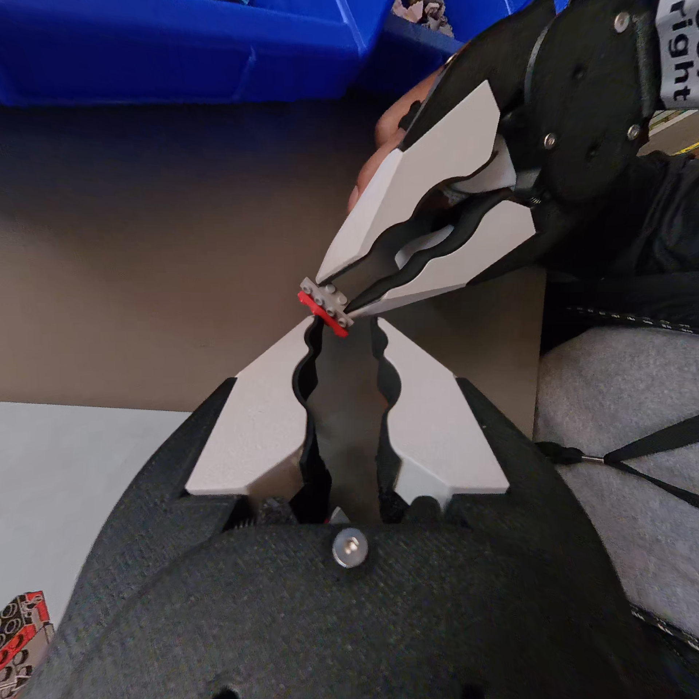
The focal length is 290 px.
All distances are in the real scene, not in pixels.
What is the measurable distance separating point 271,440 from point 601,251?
0.409m

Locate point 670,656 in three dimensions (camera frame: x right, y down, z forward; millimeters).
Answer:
(186, 178, 170)

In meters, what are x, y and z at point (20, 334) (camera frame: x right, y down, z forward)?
(-0.115, -0.005, 0.102)

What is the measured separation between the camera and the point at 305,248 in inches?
6.68

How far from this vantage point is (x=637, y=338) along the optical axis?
0.898ft

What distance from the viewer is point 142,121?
13.2 centimetres

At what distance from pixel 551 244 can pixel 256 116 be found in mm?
173

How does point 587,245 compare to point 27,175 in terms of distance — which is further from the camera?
point 587,245

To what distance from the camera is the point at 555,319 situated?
1.111 ft

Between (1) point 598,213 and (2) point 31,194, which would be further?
(1) point 598,213

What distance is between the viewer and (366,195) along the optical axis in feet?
0.415

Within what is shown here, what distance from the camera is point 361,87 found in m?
0.197

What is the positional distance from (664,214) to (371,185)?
358 mm

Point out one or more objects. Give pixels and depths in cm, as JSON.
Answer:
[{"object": "small grey studded lego plate", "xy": [327, 300], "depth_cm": 14.3}, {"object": "printed instruction sheet", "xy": [56, 492], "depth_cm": 10.0}, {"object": "brown worktop", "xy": [151, 245], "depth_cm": 12.8}]

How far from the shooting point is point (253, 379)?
0.307 ft

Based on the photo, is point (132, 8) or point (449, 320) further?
point (449, 320)

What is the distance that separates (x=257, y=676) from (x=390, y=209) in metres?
0.136

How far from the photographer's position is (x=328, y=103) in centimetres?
19.4
